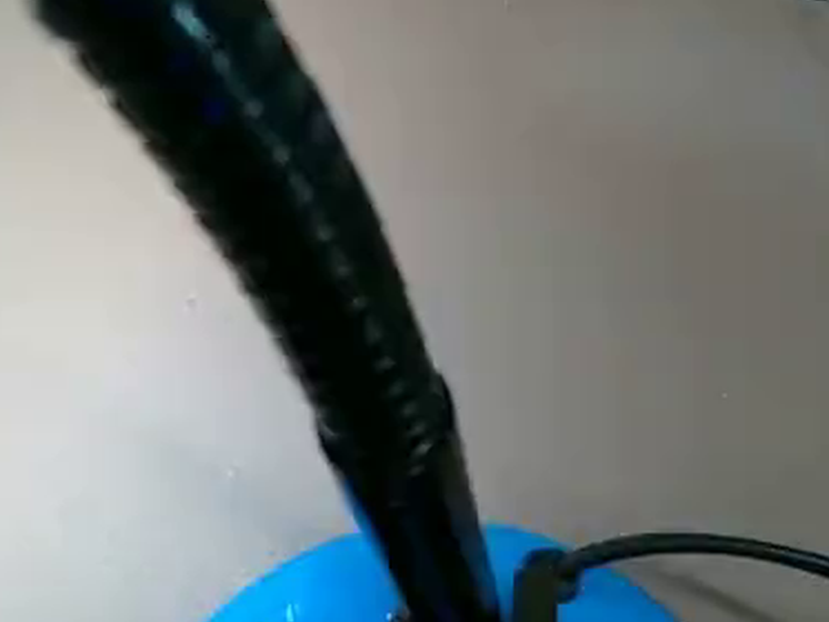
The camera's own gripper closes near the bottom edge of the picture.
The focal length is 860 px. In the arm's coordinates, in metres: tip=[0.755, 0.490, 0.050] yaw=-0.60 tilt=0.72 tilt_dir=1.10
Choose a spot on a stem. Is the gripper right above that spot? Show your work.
Stem: pixel (223, 169)
Spot straight below the gripper: (486, 607)
Error right in the picture ≈ 0.004 m
Error up in the picture ≈ -0.006 m (measured parallel to the ground, though from here the point appears above the landing spot)
Picture right, in the arm's axes = (cos(yaw), sin(yaw)) = (cos(-0.60), sin(-0.60)) = (0.825, -0.565)
Picture up, in the arm's axes = (-sin(yaw), cos(yaw)) = (0.565, 0.825)
Move = error right × picture right + error up × picture up = 0.004 × (0.825, -0.565) + (-0.006) × (0.565, 0.825) = (0.000, -0.007) m
Goal = tip + move = (0.755, 0.490) + (0.000, -0.007) = (0.755, 0.483) m
Distance to move = √(0.000² + (-0.007)²) = 0.007 m
Lined up (within 0.02 m)? 0.007 < 0.02, so yes
